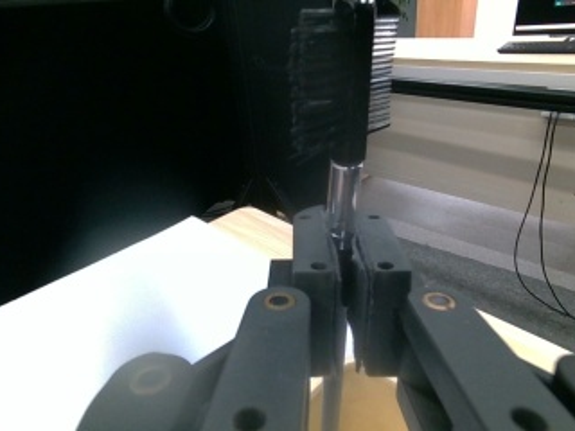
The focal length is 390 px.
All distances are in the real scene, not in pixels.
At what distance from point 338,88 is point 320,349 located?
53mm

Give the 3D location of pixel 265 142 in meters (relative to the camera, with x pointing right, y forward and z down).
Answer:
(-0.072, 1.299, -0.241)

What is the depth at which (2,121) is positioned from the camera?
781 millimetres

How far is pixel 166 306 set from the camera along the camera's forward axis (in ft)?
1.44

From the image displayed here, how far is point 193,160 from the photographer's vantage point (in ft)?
3.68

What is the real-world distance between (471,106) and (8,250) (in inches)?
52.72

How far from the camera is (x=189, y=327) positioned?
40.5 cm

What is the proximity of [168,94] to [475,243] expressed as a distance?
1259 millimetres

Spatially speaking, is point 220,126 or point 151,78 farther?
point 220,126

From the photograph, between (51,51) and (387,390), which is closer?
(387,390)

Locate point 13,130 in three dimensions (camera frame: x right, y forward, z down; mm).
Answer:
(-545, 795, -170)

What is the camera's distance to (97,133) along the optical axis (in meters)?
0.91

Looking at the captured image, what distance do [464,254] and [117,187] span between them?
1.29 metres

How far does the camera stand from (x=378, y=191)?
193.2 cm

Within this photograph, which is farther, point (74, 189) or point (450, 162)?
point (450, 162)

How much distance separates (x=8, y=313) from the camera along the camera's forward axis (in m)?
0.46

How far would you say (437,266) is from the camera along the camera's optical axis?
4.966ft
